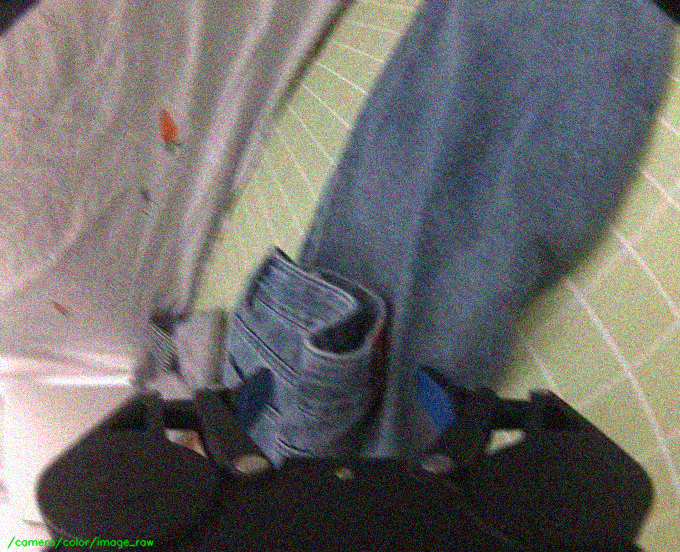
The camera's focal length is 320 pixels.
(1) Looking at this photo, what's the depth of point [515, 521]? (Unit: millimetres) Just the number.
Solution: 37
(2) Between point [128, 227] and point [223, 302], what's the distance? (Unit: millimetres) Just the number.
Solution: 234
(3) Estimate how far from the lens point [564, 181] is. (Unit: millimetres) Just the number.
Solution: 124
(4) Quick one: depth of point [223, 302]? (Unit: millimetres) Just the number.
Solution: 479
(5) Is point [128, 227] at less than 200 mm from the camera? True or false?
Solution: False.
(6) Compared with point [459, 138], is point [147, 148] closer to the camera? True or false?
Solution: False.
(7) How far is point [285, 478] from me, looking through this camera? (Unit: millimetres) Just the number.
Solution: 52
